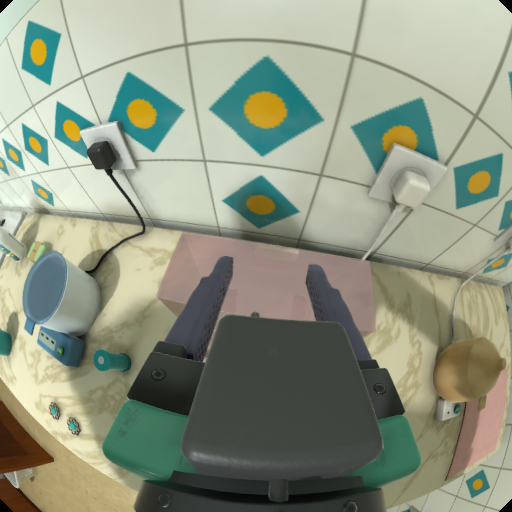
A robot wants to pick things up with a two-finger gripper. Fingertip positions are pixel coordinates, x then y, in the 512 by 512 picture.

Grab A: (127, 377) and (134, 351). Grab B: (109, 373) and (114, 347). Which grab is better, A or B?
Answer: B

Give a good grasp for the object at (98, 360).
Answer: [[112, 345], [113, 378]]

